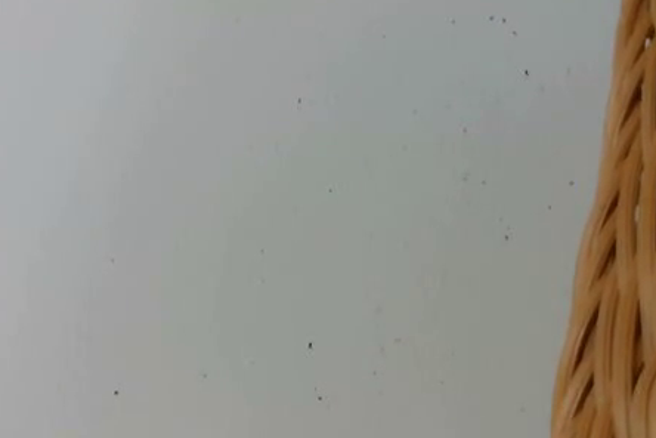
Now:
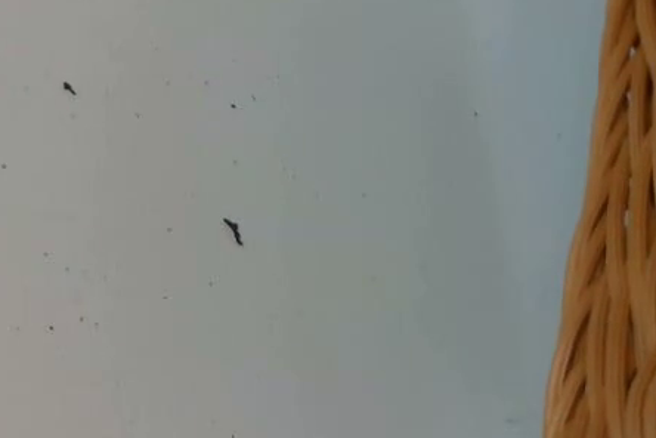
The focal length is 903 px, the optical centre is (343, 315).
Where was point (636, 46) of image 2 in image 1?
moved
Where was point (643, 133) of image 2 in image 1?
moved
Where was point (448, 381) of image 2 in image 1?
out of view
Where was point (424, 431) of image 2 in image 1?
out of view
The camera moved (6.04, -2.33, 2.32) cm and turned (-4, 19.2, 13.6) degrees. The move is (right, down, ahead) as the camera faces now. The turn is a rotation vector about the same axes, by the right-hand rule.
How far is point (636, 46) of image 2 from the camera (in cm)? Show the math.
Match in image 1: it moved, so can't triangulate
Depth by eye ≈ 14.9 cm
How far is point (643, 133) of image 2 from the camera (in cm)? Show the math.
Match in image 1: it moved, so can't triangulate
Depth by eye ≈ 14.1 cm
